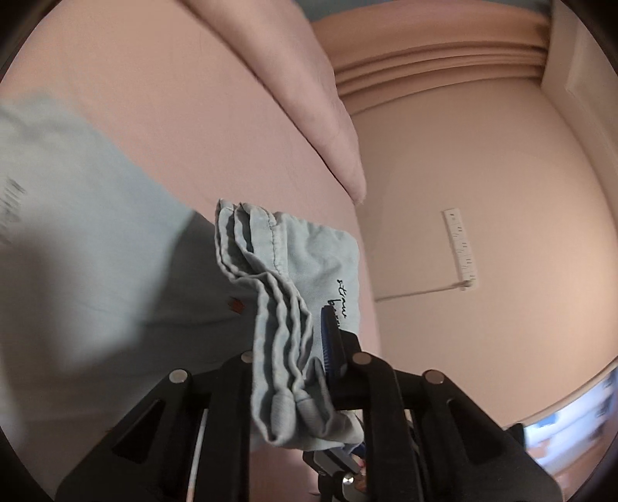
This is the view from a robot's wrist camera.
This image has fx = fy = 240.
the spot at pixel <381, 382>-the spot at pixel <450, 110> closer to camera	The spot at pixel <381, 382>
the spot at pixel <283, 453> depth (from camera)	6.7 in
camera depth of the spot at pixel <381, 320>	44.2 in
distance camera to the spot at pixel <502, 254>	35.9 in
